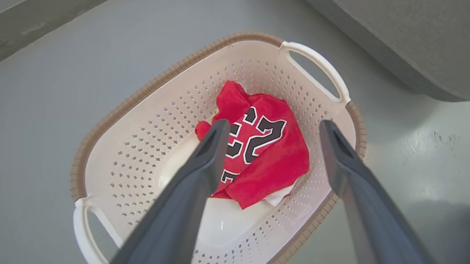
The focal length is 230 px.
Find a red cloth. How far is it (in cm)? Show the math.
Location: (267, 160)
Opposite edges: (260, 94), (260, 199)
Size in pixels = 199 − 94 = 105 px
Actual size ≈ 14.2 cm
Distance from the camera = focal length × actual size ÷ size in pixels = 230 × 14.2 ÷ 105 = 31.1 cm
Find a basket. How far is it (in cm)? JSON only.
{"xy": [129, 160], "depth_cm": 28.2}
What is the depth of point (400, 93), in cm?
44.3
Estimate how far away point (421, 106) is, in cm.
43.9
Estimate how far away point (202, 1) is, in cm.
46.8
